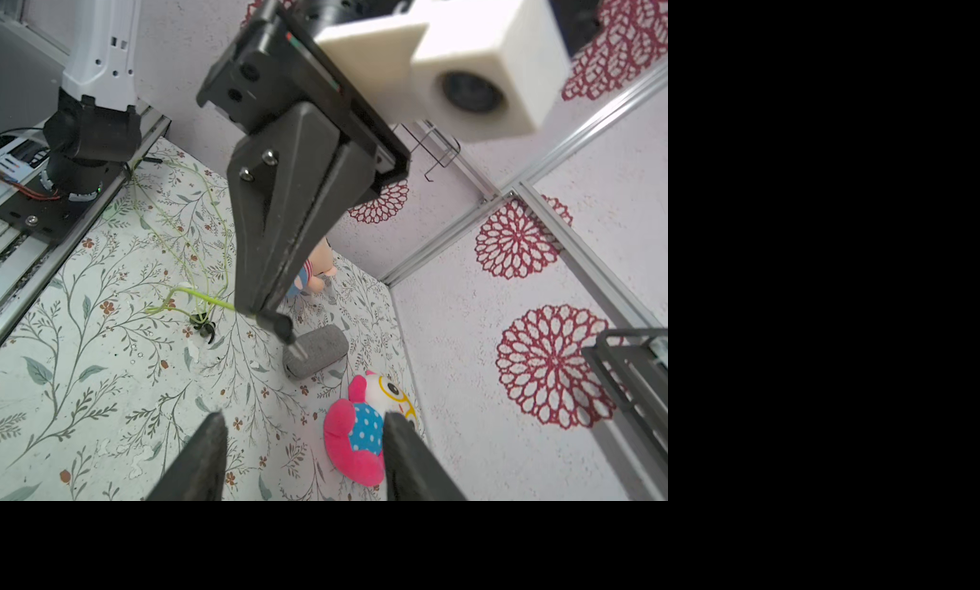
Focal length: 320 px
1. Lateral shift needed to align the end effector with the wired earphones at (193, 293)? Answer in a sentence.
Seen from the wrist camera, the wired earphones at (193, 293) is offset from the fingertips by 0.168 m left.
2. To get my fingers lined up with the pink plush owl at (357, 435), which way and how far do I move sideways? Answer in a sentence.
For the fingers to line up with the pink plush owl at (357, 435), the hand should shift 0.073 m right.
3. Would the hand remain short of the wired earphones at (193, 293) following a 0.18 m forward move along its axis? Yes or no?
yes
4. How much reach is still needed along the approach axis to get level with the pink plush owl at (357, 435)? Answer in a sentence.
The axial distance from the jaws to the pink plush owl at (357, 435) is 0.245 m.
